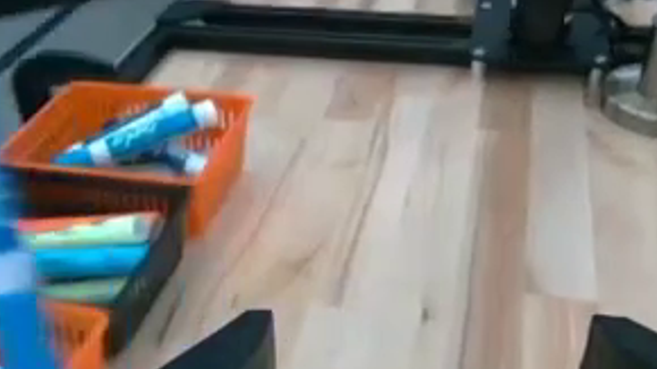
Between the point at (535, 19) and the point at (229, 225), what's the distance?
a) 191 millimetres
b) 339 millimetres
b
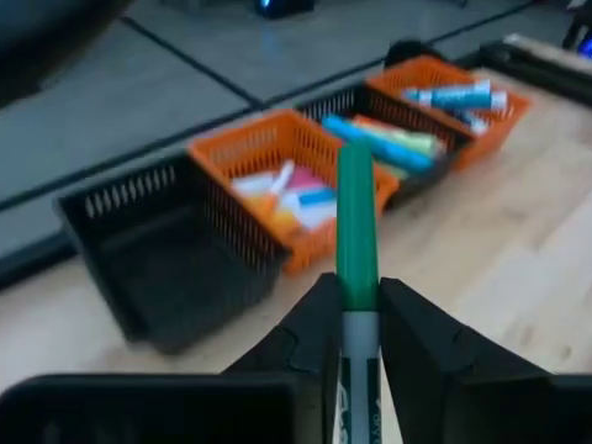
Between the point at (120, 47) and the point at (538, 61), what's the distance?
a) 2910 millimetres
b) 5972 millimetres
a
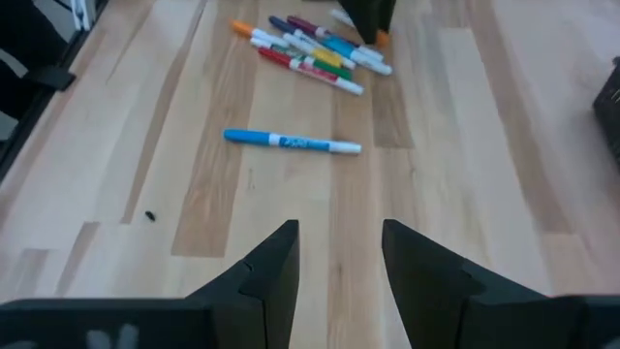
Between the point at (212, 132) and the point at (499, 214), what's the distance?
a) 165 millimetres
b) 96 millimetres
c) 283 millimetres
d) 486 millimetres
c
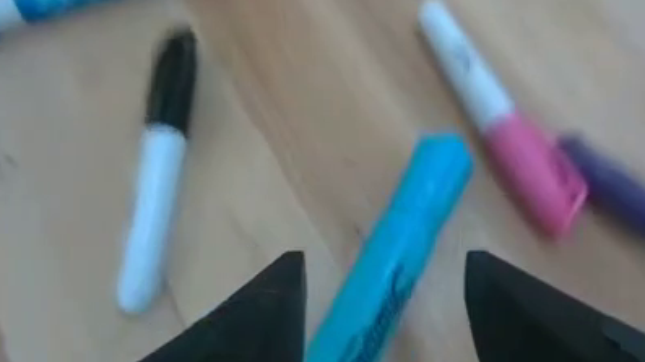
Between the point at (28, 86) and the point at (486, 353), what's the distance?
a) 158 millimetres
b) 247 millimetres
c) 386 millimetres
a
